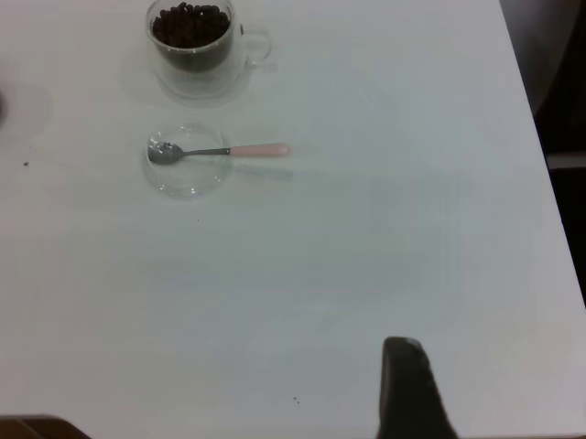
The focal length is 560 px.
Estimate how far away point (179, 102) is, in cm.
59.2
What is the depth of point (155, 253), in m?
0.510
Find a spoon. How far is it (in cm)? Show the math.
Pixel: (163, 153)
Opposite edges: (148, 153), (287, 153)
Size in pixels = 287 − 148 = 139 px
Physical size ≈ 13.9 cm
Depth = focal length × physical size ÷ size in pixels = 560 × 13.9 ÷ 139 = 56.0 cm
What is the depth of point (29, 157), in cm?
55.9
